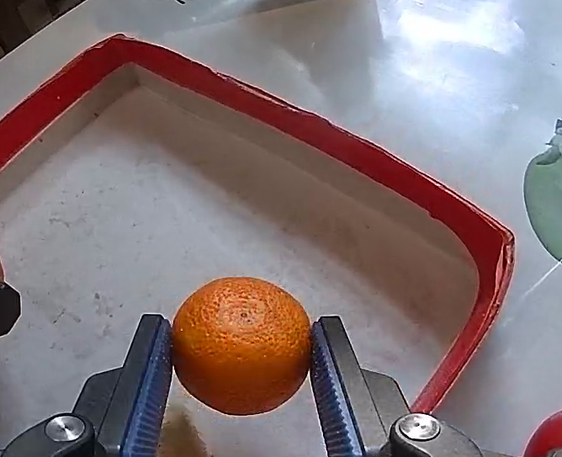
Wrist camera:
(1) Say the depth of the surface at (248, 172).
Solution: About 20.7 centimetres.
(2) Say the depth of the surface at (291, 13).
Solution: About 27.1 centimetres.
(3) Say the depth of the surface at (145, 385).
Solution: About 9.2 centimetres.
